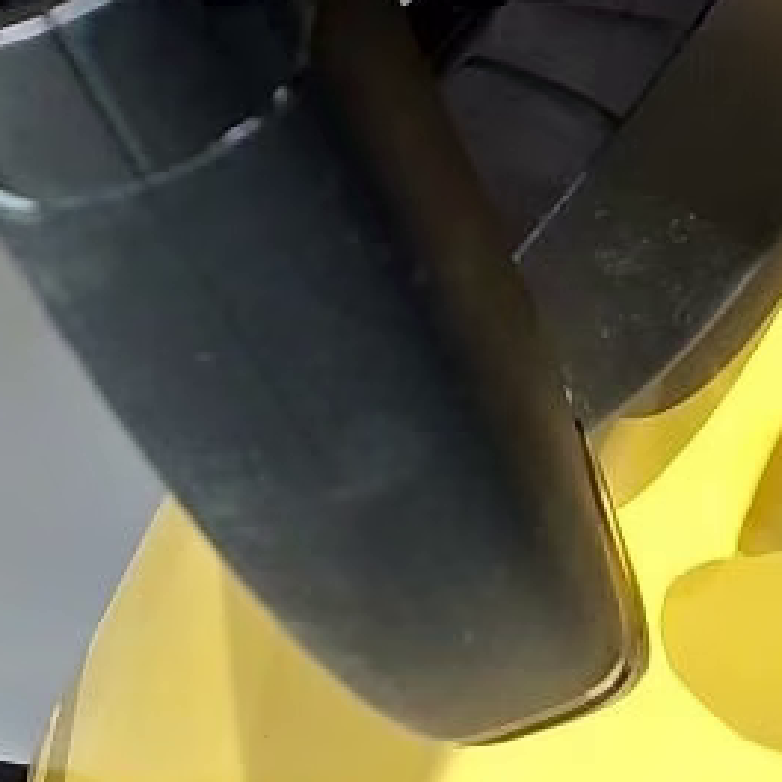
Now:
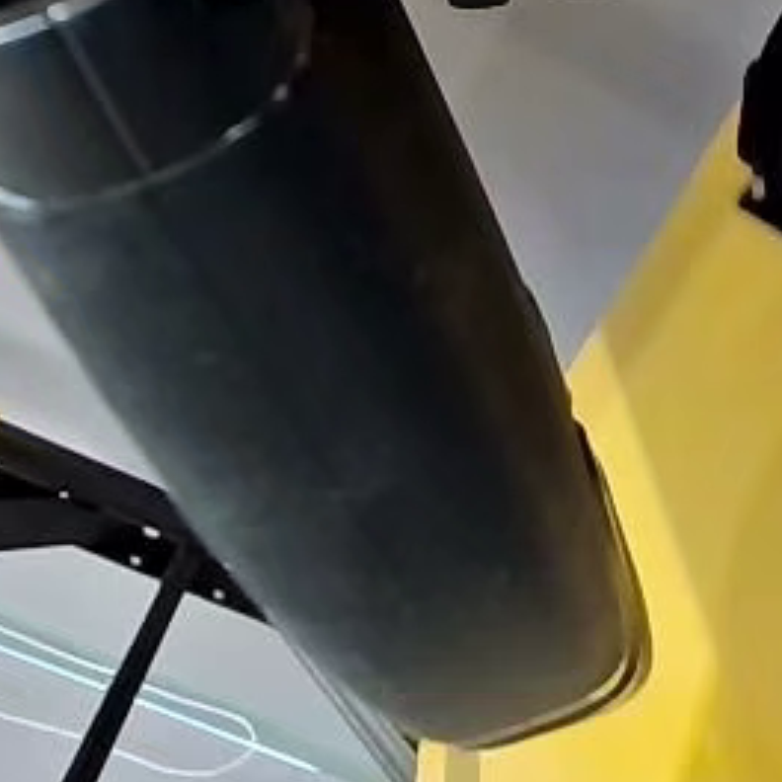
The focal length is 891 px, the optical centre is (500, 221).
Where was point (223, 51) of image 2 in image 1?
on the gripper
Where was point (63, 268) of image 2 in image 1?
on the gripper
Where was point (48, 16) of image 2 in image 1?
on the gripper
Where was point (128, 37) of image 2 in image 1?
on the gripper
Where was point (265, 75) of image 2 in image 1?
on the gripper
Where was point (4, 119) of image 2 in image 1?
on the gripper
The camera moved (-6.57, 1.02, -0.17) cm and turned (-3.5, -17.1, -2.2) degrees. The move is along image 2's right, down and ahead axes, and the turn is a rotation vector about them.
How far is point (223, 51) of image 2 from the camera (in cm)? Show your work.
In image 1: it moves with the camera, so can't triangulate
Depth ≈ 5.1 cm
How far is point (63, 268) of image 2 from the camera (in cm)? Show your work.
In image 1: it moves with the camera, so can't triangulate
Depth ≈ 5.5 cm
